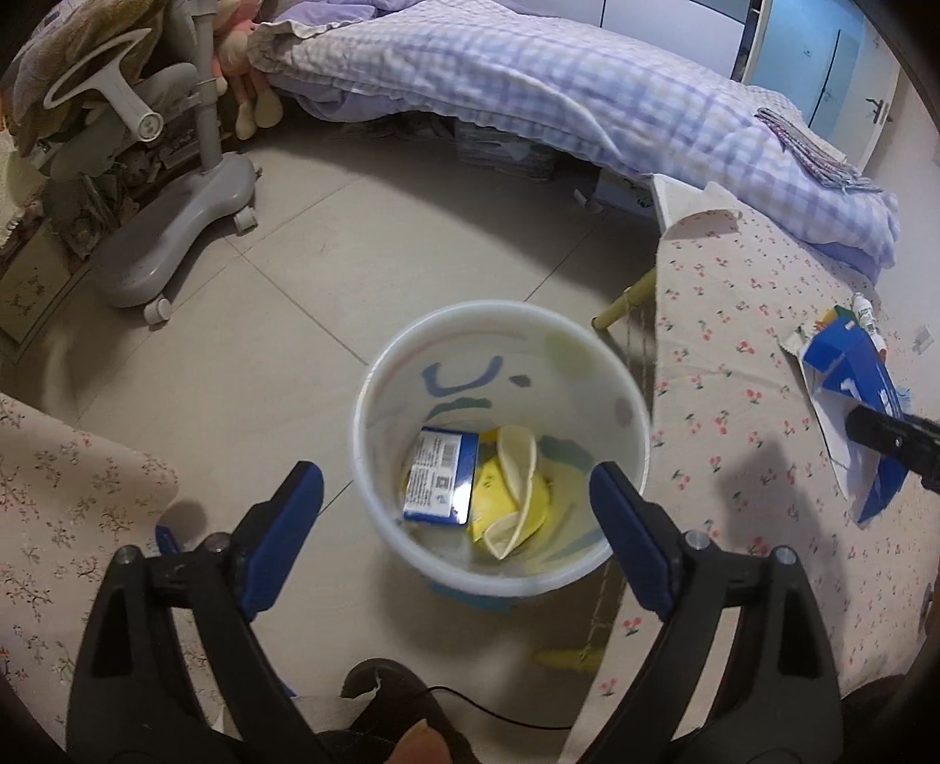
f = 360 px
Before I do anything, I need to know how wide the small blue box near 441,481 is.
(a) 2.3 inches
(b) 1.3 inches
a
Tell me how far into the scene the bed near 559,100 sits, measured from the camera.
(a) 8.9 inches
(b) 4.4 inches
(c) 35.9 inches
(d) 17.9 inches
d
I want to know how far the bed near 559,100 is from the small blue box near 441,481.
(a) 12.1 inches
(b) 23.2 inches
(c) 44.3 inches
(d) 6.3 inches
b
